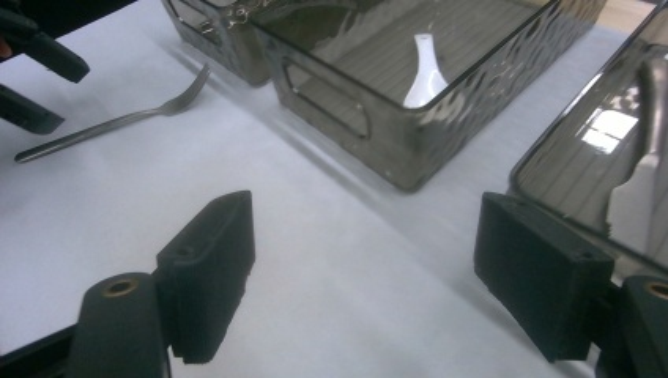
Question: I want to know how far pixel (599, 235) is from pixel (40, 337). I need it in inches. Format: JSON
Answer: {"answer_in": 11.5}

Question: I'd like the distance from the camera to pixel (582, 32). I need it in inches. Format: JSON
Answer: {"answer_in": 11.2}

Question: how far between pixel (582, 32) and pixel (418, 208)
I need it in inches. Format: JSON
Answer: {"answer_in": 8.7}

Question: Compare pixel (476, 133) with pixel (185, 38): which one is closer to the camera? Format: JSON
Answer: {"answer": "pixel (476, 133)"}

Question: Looking at this photo, what's the depth of pixel (71, 255) (inches)? Format: JSON
Answer: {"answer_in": 9.4}

Question: How far is pixel (418, 208) from where the picture was taken (inches)? Format: JSON
Answer: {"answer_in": 8.8}

Question: What's the difference between how far pixel (40, 337) is and how far pixel (599, 235) is from the camera (inches)? Format: JSON
Answer: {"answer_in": 3.7}

Question: Find the distance between pixel (476, 133) and pixel (185, 38). I need it in inches. Format: JSON
Answer: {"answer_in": 12.5}

